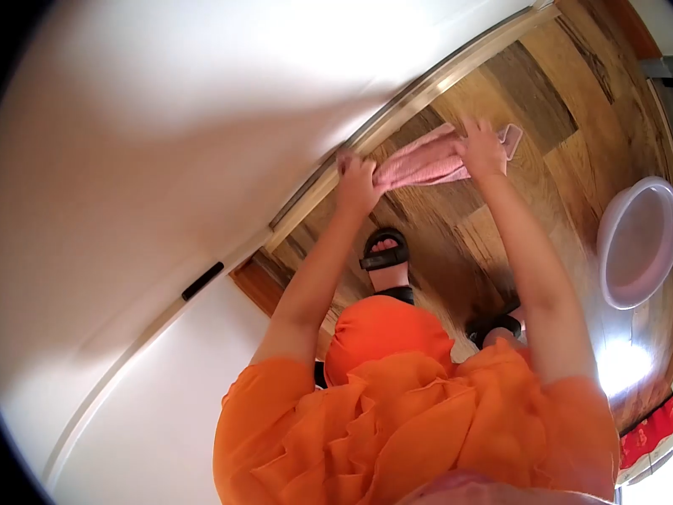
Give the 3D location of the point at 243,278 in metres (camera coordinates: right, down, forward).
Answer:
(-0.248, 0.067, 0.650)

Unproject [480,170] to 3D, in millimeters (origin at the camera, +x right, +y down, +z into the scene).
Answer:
(204, -120, 316)

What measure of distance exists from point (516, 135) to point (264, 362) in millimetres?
542

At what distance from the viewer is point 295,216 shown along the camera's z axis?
0.60 metres

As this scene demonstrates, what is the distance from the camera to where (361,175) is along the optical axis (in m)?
0.42

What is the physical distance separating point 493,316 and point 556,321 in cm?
41.0

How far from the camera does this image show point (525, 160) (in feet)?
1.25

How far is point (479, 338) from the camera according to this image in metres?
0.58

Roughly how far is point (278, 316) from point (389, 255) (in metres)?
0.27

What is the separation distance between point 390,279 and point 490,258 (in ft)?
0.76

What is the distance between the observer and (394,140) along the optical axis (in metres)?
0.46

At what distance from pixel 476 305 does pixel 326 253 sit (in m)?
0.41

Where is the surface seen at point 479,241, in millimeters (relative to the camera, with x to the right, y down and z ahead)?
(300, -24, 486)

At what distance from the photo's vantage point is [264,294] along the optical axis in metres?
0.67

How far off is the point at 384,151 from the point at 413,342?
37.7 cm

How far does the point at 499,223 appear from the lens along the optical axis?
0.967 feet

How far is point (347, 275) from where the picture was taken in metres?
0.62

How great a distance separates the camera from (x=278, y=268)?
2.250 feet
